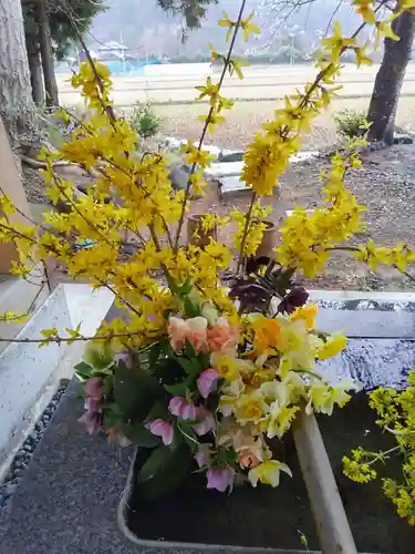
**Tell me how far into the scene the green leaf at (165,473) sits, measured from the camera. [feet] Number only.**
5.6

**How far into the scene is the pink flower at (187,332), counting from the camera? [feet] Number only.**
5.0

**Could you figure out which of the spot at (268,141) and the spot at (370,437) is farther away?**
spot at (370,437)

